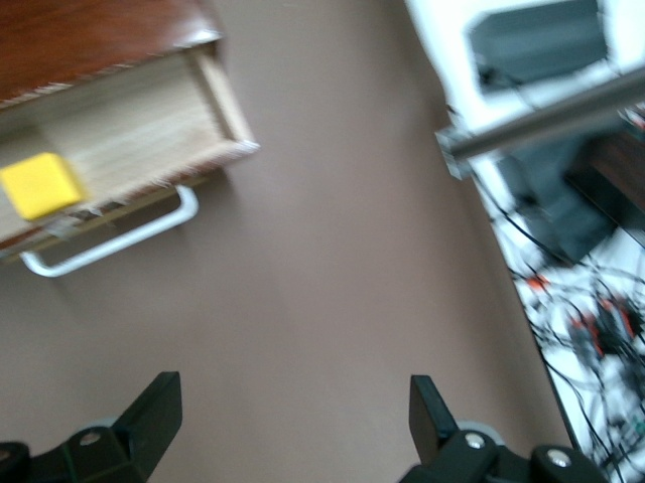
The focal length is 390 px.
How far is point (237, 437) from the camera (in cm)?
57.3
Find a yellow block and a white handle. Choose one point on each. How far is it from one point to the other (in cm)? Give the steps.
Yellow block: pixel (38, 185), depth ≈ 34.7 cm
White handle: pixel (188, 206), depth ≈ 40.2 cm
Gap in the image plane ≈ 11.8 cm
Depth gap = 40.2 - 34.7 = 5.5 cm
Total distance = sqrt(gap in the image plane^2 + depth gap^2) = sqrt(11.8^2 + 5.5^2) = 13.0 cm
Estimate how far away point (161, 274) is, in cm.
54.2
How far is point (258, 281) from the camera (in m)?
0.578
